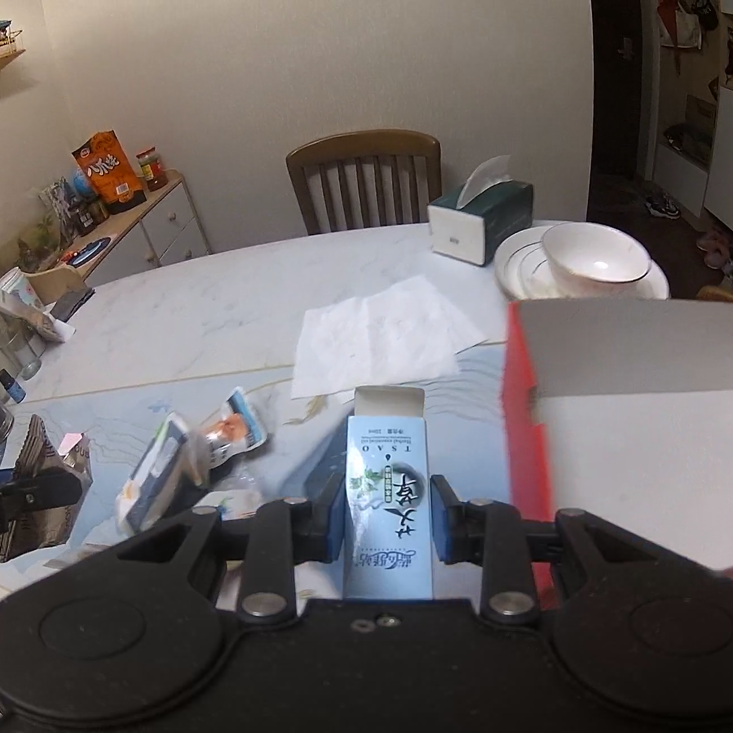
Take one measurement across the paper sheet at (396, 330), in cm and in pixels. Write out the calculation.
Real size: about 19.6 cm
Endpoints: (296, 346), (469, 320)
Size in pixels = sqrt((469 - 296)^2 + (346 - 320)^2) = 175 px
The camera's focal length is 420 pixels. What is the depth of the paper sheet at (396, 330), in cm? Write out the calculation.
Depth = focal length * real size / size in pixels = 420 * 19.6 / 175 = 47.0 cm
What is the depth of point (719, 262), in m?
1.669
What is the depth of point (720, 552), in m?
0.237
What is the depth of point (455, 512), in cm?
10.3
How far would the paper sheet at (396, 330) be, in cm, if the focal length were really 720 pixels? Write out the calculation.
Depth = focal length * real size / size in pixels = 720 * 19.6 / 175 = 80.6 cm
